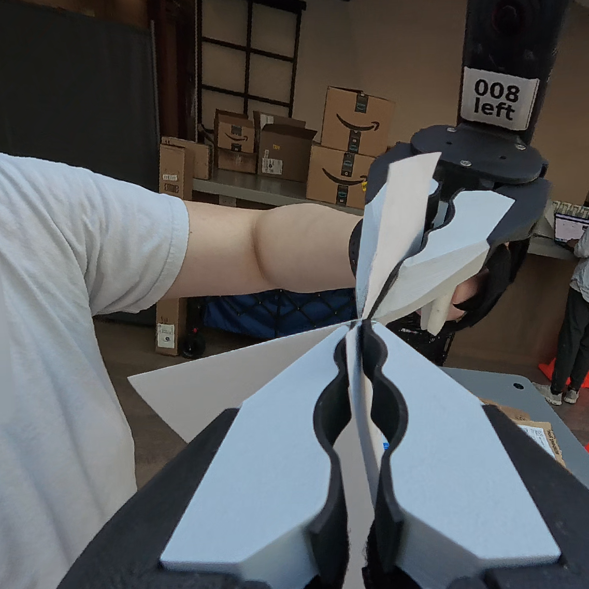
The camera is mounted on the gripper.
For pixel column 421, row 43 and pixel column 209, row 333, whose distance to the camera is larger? Pixel column 421, row 43
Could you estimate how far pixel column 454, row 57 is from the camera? 4.52 m
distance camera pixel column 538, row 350 3.29 m
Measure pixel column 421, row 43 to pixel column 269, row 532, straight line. 5.30 m
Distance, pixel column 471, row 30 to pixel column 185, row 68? 5.19 m
